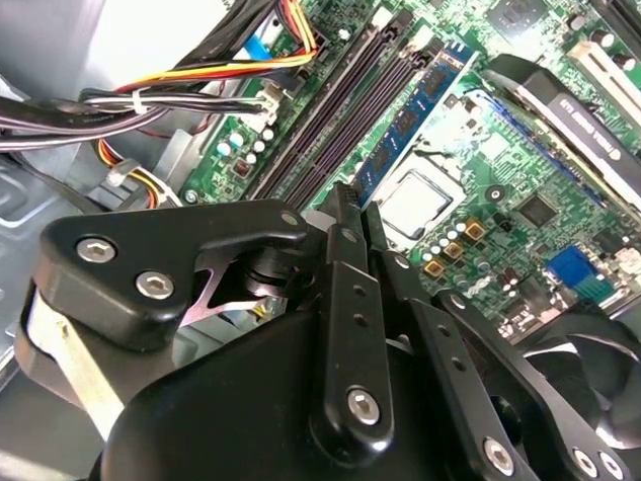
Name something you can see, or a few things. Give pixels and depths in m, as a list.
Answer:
- processor socket (412, 201): 0.245 m

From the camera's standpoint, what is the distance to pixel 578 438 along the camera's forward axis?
8.5 centimetres

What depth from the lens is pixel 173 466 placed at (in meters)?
0.053

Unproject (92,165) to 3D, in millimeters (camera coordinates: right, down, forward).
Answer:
(-129, -43, 226)

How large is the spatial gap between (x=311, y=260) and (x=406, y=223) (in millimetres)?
147

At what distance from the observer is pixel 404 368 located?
0.087 metres

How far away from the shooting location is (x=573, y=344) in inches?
8.68

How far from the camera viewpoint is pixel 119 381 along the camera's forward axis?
6.7cm

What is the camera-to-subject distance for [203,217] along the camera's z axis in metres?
0.099

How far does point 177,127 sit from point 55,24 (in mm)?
84

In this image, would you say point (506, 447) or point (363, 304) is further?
point (363, 304)

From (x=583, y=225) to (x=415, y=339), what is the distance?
220mm

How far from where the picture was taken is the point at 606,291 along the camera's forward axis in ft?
0.795

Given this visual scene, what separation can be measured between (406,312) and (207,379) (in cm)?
5.3

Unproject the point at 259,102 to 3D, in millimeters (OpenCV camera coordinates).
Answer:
(-30, -67, 195)

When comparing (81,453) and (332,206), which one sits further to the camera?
(81,453)

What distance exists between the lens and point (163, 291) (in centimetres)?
7.5

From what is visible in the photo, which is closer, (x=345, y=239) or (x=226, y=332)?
(x=345, y=239)
